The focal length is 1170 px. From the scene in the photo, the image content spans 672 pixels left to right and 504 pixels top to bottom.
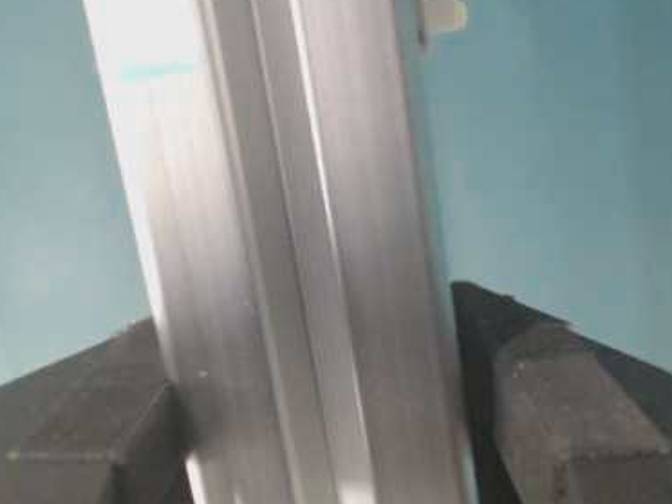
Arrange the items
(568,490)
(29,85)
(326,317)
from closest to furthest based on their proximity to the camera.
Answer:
1. (568,490)
2. (326,317)
3. (29,85)

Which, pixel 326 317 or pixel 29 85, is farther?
pixel 29 85

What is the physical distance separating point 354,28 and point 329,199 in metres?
0.017

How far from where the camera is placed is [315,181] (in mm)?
114

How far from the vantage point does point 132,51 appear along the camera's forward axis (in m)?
0.111

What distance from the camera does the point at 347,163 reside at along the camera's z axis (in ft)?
0.371

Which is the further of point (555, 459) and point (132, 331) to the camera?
point (132, 331)

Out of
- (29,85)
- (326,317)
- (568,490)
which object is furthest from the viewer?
(29,85)

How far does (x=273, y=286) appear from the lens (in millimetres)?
117

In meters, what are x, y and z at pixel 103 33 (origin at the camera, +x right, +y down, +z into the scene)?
(-0.022, -0.021, 0.111)

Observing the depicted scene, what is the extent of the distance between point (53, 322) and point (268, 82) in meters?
0.344

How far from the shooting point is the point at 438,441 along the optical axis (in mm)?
120

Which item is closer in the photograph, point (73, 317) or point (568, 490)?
point (568, 490)

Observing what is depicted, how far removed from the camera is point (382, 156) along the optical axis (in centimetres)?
11.3

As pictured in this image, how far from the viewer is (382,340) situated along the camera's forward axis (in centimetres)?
11.7

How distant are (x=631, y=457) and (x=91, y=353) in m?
0.058

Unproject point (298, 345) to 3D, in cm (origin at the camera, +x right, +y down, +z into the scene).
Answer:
(-0.4, 0.9, 11.9)

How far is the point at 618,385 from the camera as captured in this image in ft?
0.357

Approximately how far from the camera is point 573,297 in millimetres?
412

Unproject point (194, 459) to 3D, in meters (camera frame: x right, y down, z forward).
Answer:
(-0.015, 0.022, 0.122)
